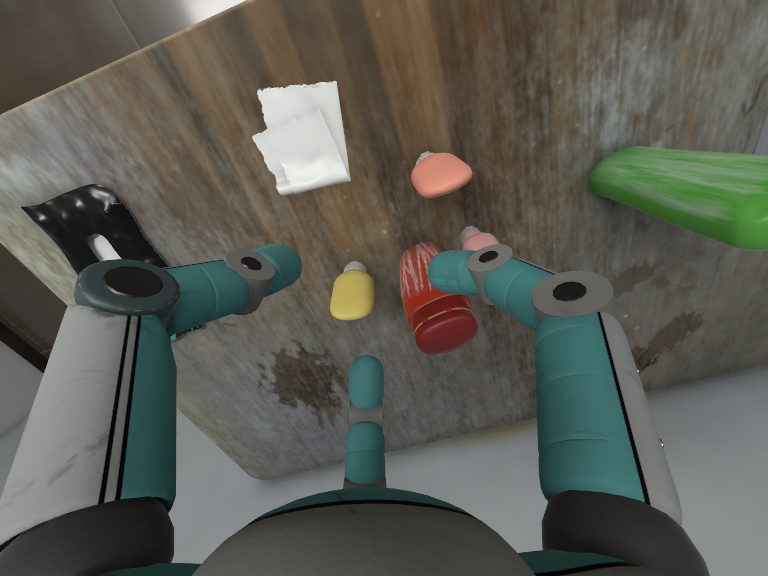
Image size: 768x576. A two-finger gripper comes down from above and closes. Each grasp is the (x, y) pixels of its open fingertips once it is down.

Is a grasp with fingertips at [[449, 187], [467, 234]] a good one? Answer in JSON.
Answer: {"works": false, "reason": "finger_hits_object"}

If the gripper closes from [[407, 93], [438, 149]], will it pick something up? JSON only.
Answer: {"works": false, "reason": "misses"}

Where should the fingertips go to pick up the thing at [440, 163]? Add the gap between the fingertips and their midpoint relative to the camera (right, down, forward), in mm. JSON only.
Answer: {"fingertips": [[409, 190], [474, 166]], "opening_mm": 62, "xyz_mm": [53, -102, 272]}

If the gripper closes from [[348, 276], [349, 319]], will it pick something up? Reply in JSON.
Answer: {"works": true}

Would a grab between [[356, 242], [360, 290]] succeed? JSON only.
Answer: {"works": false, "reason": "misses"}

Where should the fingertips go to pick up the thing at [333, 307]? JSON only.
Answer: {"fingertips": [[326, 299], [378, 298]]}

